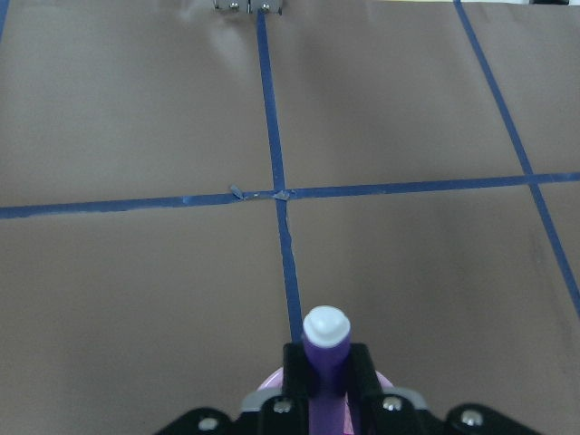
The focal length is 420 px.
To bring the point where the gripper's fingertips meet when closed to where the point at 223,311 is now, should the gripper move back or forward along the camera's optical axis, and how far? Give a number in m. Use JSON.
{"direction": "forward", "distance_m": 0.145}

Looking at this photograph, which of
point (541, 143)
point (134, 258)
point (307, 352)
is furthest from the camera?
point (541, 143)

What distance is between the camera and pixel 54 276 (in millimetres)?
299

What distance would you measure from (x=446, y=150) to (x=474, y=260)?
0.340 ft

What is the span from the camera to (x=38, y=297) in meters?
0.292

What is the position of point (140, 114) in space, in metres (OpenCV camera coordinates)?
(-0.130, -0.087, 0.356)

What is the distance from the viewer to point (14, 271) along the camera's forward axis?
296 millimetres

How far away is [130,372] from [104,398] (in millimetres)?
21

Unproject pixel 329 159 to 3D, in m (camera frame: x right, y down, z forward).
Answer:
(0.031, -0.050, 0.364)

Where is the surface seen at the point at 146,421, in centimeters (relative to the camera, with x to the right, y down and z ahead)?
(-9.7, 13.4, 27.4)

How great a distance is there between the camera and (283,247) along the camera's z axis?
32.9 centimetres

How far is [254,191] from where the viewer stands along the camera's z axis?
1.125 ft

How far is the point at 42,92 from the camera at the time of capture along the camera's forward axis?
1.152ft

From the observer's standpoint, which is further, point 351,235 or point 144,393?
point 351,235

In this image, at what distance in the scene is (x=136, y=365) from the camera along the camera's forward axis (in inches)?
11.22

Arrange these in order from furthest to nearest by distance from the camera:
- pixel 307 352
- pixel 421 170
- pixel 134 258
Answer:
pixel 421 170
pixel 134 258
pixel 307 352

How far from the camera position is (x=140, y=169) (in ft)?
1.107

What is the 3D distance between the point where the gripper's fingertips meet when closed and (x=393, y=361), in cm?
16.7

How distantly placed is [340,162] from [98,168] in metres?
0.198

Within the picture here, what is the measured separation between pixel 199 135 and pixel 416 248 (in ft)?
0.670

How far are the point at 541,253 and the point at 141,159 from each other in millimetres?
345

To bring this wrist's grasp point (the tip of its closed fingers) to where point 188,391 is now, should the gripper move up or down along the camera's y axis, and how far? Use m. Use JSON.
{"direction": "down", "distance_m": 0.060}

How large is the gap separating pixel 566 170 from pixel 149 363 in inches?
15.67

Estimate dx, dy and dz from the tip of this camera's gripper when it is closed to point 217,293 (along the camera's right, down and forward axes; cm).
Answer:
(-6.9, -0.2, 14.9)

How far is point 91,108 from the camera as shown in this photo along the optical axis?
352 mm

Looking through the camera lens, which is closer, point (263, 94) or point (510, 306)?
point (510, 306)

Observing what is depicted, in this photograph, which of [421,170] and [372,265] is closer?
[372,265]
